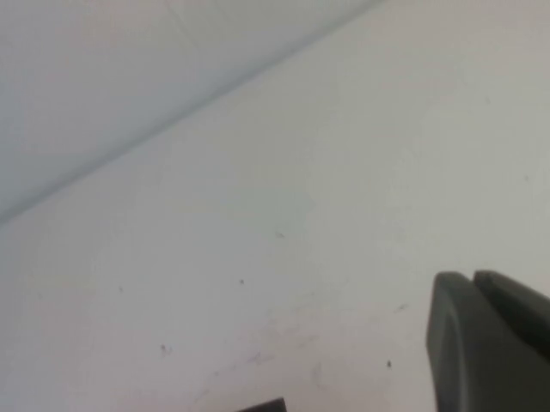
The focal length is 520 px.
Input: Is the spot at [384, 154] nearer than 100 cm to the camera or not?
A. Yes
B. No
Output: A. Yes
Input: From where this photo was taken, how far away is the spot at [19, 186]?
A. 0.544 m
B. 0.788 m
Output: B. 0.788 m
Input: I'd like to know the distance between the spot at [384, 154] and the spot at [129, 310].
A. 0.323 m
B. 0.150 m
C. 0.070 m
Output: A. 0.323 m
